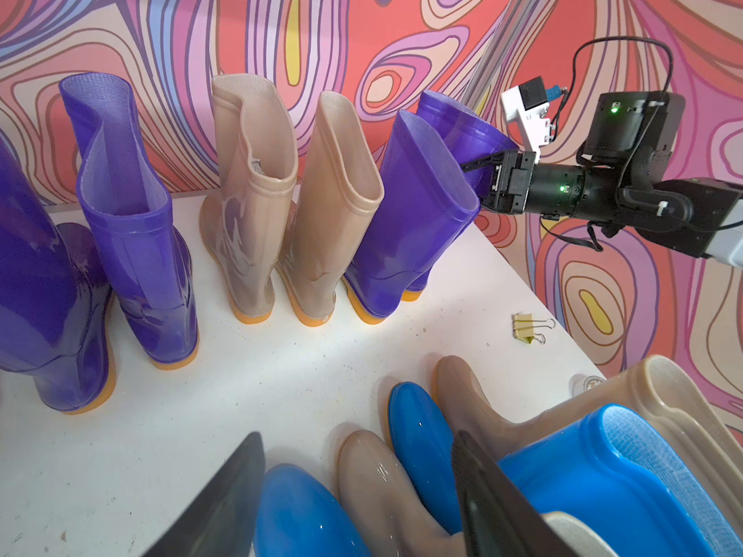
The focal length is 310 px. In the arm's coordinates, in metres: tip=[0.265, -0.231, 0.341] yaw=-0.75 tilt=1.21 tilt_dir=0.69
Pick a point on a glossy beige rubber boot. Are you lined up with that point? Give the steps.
Glossy beige rubber boot: at (243, 217)
Where the gripper would land if it went straight down: (261, 532)
Error right in the picture ≈ -0.077 m
Error up in the picture ≈ 0.210 m
Picture right, in the arm's axes = (cos(yaw), sin(yaw)) = (cos(-0.75), sin(-0.75)) = (0.732, -0.682)
Picture up, in the arm's axes = (-sin(yaw), cos(yaw)) = (0.682, 0.732)
Move = error right × picture right + error up × picture up = -0.077 × (0.732, -0.682) + 0.210 × (0.682, 0.732) = (0.087, 0.206) m
New position = tip + move = (0.265, -0.231) + (0.087, 0.206) = (0.352, -0.025) m
Length of the move = √(0.087² + 0.206²) = 0.224 m
Lined up (within 0.02 m)? 0.224 ≥ 0.02, so no
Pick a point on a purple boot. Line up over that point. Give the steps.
Purple boot: at (150, 283)
Where the gripper would land if it went straight down: (261, 532)
Error right in the picture ≈ -0.126 m
Error up in the picture ≈ 0.128 m
Picture right, in the arm's axes = (cos(yaw), sin(yaw)) = (cos(-0.75), sin(-0.75)) = (0.732, -0.682)
Picture up, in the arm's axes = (-sin(yaw), cos(yaw)) = (0.682, 0.732)
Move = error right × picture right + error up × picture up = -0.126 × (0.732, -0.682) + 0.128 × (0.682, 0.732) = (-0.005, 0.180) m
New position = tip + move = (0.265, -0.231) + (-0.005, 0.180) = (0.260, -0.051) m
Length of the move = √((-0.005)² + 0.180²) = 0.180 m
Already lined up (within 0.02 m)? 0.180 ≥ 0.02, so no
